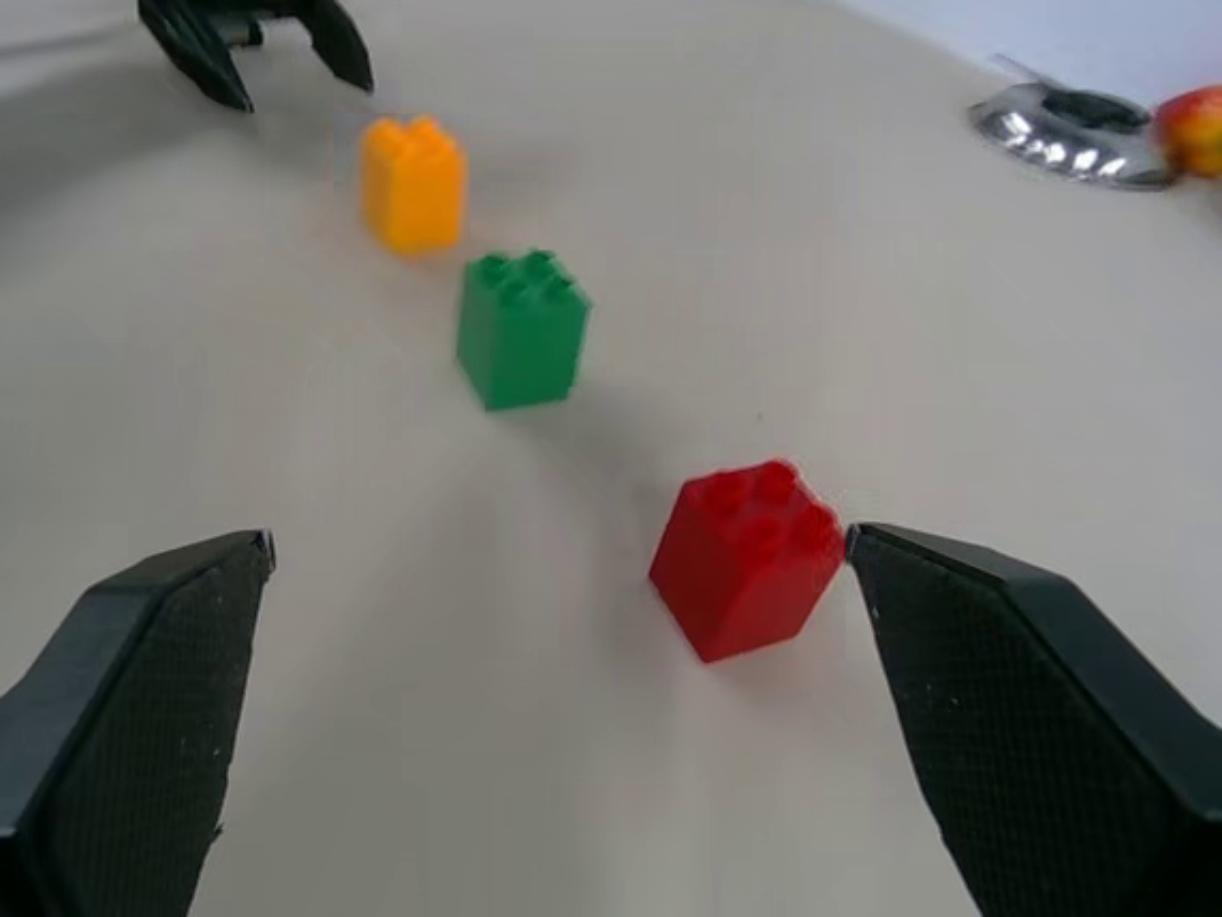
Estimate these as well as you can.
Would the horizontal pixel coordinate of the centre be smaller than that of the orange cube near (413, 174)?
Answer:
no
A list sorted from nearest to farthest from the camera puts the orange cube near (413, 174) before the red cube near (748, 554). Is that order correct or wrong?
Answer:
wrong
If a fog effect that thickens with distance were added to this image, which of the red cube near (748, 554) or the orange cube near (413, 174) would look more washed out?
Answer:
the orange cube
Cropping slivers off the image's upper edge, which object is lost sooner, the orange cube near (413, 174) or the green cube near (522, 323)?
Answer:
the orange cube
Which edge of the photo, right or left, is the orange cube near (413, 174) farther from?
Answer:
right
